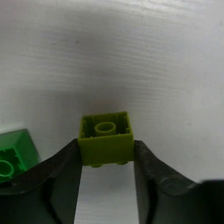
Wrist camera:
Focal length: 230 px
Depth-wise, which is further back, the yellow-green brick seen at (106,139) or the spot at pixel (137,113)?
Answer:
the spot at pixel (137,113)
What distance separates the yellow-green brick seen at (106,139) from the spot at pixel (137,113) (centimetres)?
Answer:
4 cm
From where this photo was taken, how far away is the spot at pixel (174,176) (centimetres)?
Answer:
8 cm
Who is nearer to the camera, the spot at pixel (214,223) or the spot at pixel (13,159)?
Answer:
the spot at pixel (214,223)
The spot at pixel (186,95) is it farther from camera than the spot at pixel (92,18)?
Answer:
yes
Is the spot at pixel (154,199) at less than 10 cm from the camera?
Answer:
yes
